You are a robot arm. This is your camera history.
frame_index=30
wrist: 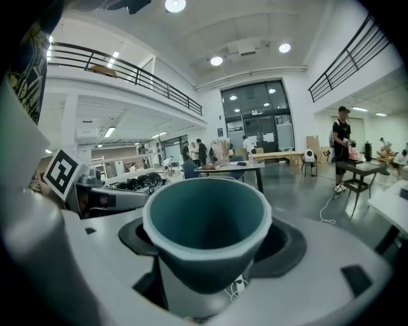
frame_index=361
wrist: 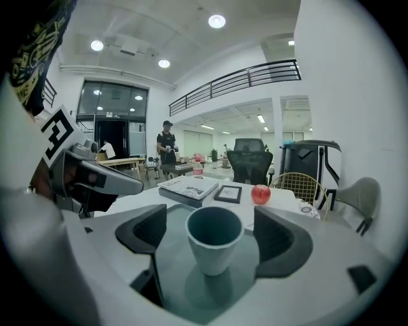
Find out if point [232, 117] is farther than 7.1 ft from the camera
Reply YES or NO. YES.
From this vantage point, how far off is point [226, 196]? Around 1.3 ft.
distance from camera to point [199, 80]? Around 12.0 ft.
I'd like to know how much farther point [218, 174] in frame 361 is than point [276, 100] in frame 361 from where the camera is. Around 7.9 ft.
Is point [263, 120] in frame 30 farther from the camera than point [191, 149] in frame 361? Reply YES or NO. NO.
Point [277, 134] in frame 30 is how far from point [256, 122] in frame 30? Around 3.9 ft.
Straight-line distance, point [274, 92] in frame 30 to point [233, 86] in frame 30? Around 7.4 ft.
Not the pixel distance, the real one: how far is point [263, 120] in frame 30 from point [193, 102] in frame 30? Around 11.9 ft.
